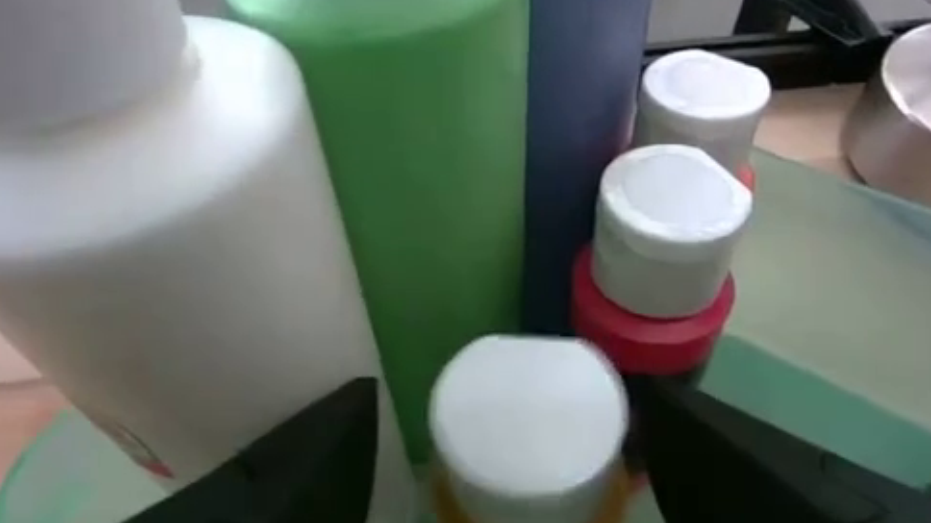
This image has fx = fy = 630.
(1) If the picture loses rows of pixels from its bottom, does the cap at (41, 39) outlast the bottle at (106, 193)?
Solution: yes
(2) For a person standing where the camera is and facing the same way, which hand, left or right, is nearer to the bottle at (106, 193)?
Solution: left
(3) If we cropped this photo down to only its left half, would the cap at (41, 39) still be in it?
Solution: yes
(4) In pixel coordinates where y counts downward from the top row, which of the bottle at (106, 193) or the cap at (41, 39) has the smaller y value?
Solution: the cap
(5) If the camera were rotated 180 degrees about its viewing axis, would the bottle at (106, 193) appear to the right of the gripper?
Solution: yes
